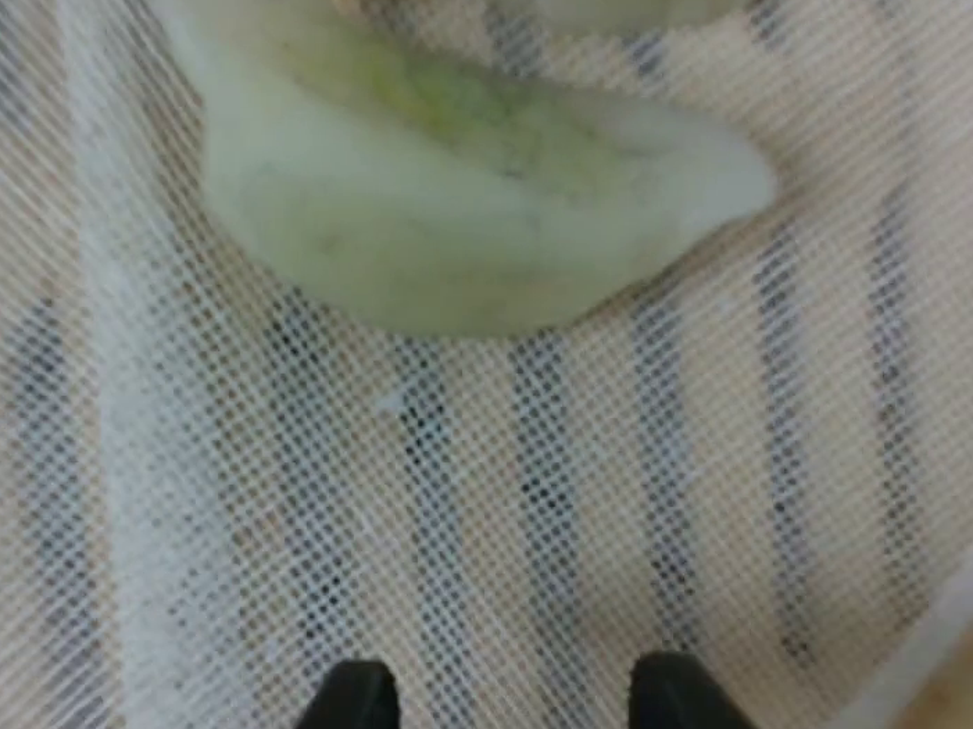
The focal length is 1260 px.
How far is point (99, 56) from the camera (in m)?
0.14
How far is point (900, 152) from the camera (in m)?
0.15
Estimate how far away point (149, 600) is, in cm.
14.4
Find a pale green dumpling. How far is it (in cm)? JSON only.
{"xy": [461, 196], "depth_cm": 13.5}
